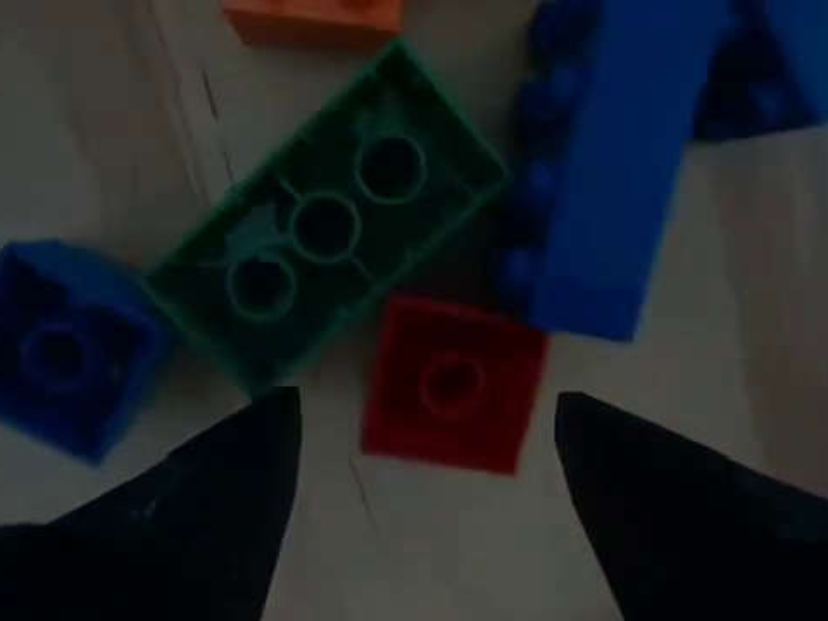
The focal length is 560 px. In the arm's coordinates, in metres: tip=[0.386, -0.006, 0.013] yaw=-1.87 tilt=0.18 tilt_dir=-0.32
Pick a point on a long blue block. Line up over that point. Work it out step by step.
Long blue block: at (609, 173)
Spot straight below the gripper: (435, 407)
Gap right in the picture: about 0.027 m
Gap up in the picture: about 0.044 m
Picture right, in the arm's axes = (cos(yaw), sin(yaw)) = (cos(-1.87), sin(-1.87)) = (-0.295, -0.956)
Picture up, in the arm's axes = (-sin(yaw), cos(yaw)) = (0.956, -0.295)
Move = gap right * picture right + gap up * picture up = 0.027 * (-0.295, -0.956) + 0.044 * (0.956, -0.295) = (0.034, -0.039) m
Target = tip + move = (0.386, -0.006) + (0.034, -0.039) = (0.420, -0.045) m
Distance to move = sqrt(0.034^2 + (-0.039)^2) = 0.052 m
Lined up before the move (within 0.02 m)? 0.052 >= 0.02, so no
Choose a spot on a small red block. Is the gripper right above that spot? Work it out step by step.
Small red block: at (454, 383)
Spot straight below the gripper: (435, 407)
Gap right in the picture: about 0.004 m
Gap up in the picture: about 0.004 m
Picture right, in the arm's axes = (cos(yaw), sin(yaw)) = (cos(-1.87), sin(-1.87)) = (-0.295, -0.956)
Picture up, in the arm's axes = (-sin(yaw), cos(yaw)) = (0.956, -0.295)
Move = gap right * picture right + gap up * picture up = 0.004 * (-0.295, -0.956) + 0.004 * (0.956, -0.295) = (0.003, -0.005) m
Target = tip + move = (0.386, -0.006) + (0.003, -0.005) = (0.389, -0.011) m
Distance to move = sqrt(0.003^2 + (-0.005)^2) = 0.006 m
Lined up (within 0.02 m)? 0.006 < 0.02, so yes
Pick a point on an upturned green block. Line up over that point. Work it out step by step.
Upturned green block: at (326, 226)
Spot straight below the gripper: (435, 407)
Gap right in the picture: about -0.020 m
Gap up in the picture: about 0.035 m
Picture right, in the arm's axes = (cos(yaw), sin(yaw)) = (cos(-1.87), sin(-1.87)) = (-0.295, -0.956)
Picture up, in the arm's axes = (-sin(yaw), cos(yaw)) = (0.956, -0.295)
Move = gap right * picture right + gap up * picture up = -0.020 * (-0.295, -0.956) + 0.035 * (0.956, -0.295) = (0.039, 0.009) m
Target = tip + move = (0.386, -0.006) + (0.039, 0.009) = (0.425, 0.003) m
Distance to move = sqrt(0.039^2 + 0.009^2) = 0.040 m
Lined up before the move (within 0.02 m)? 0.040 >= 0.02, so no
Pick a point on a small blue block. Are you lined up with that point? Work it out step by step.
Small blue block: at (50, 352)
Spot straight below the gripper: (435, 407)
Gap right in the picture: about -0.073 m
Gap up in the picture: about 0.011 m
Picture right, in the arm's axes = (cos(yaw), sin(yaw)) = (cos(-1.87), sin(-1.87)) = (-0.295, -0.956)
Picture up, in the arm's axes = (-sin(yaw), cos(yaw)) = (0.956, -0.295)
Move = gap right * picture right + gap up * picture up = -0.073 * (-0.295, -0.956) + 0.011 * (0.956, -0.295) = (0.032, 0.067) m
Target = tip + move = (0.386, -0.006) + (0.032, 0.067) = (0.418, 0.061) m
Distance to move = sqrt(0.032^2 + 0.067^2) = 0.074 m
Lined up (within 0.02 m)? 0.074 >= 0.02, so no
